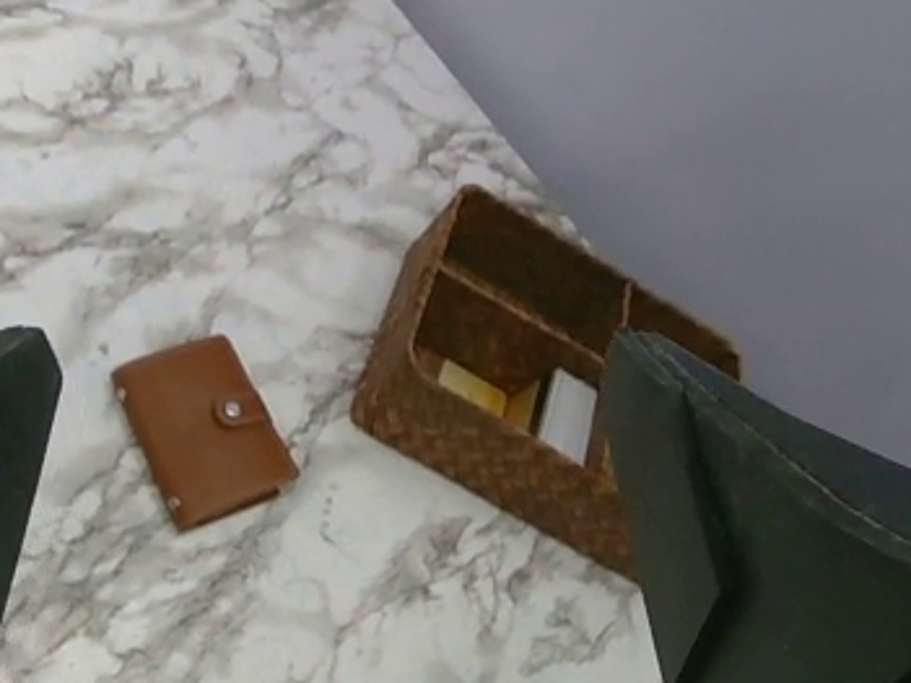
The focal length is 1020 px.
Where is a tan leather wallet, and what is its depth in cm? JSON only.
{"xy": [198, 416], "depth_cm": 60.7}
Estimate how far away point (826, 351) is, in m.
0.818
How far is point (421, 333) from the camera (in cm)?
73.8
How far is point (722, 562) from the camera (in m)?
0.106
